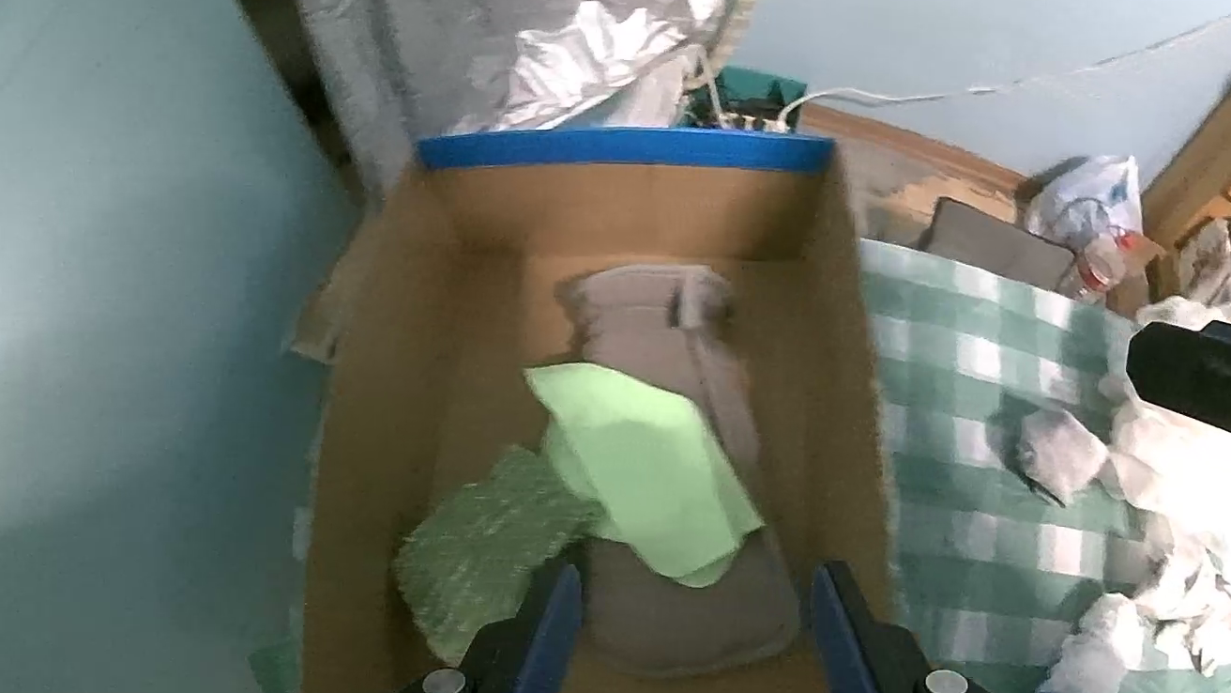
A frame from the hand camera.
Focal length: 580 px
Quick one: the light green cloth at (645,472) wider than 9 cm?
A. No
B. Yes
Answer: A.
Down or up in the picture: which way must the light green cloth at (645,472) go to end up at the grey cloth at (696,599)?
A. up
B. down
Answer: B.
